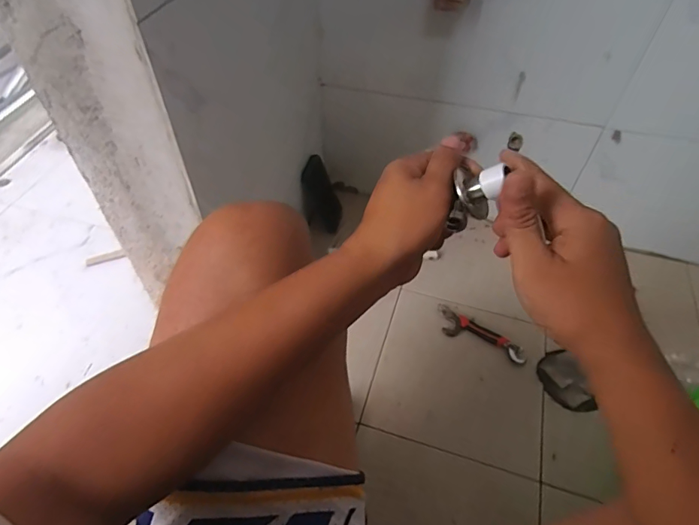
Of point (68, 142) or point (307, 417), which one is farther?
point (68, 142)

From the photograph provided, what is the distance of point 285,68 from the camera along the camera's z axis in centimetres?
73.3

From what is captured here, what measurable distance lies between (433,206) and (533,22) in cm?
59.5

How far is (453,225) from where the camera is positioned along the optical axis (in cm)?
33.1

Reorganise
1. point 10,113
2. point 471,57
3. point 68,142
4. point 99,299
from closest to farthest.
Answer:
point 68,142, point 471,57, point 99,299, point 10,113

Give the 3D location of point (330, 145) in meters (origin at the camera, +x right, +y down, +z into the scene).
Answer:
(-0.044, -0.270, 1.005)

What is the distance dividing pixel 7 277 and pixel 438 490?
3.047 feet

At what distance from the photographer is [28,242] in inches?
37.74

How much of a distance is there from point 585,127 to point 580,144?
0.122 feet

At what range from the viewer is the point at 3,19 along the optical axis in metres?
0.41

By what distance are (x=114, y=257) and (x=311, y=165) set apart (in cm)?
45.9

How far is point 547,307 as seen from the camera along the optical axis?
0.888 feet

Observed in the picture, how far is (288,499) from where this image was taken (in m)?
0.35

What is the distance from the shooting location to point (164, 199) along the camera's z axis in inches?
21.23

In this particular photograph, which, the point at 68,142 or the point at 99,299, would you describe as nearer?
the point at 68,142

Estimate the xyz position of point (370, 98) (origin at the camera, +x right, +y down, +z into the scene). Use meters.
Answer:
(0.045, -0.346, 0.915)

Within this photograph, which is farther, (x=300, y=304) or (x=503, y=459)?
(x=503, y=459)

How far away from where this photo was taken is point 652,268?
92.5cm

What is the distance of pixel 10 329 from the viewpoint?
82.1 cm

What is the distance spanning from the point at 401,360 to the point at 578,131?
1.823 ft

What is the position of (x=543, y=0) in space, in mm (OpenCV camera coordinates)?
(307, -415, 688)

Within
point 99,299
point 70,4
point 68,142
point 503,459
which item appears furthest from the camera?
point 99,299

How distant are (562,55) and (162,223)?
70.3 centimetres
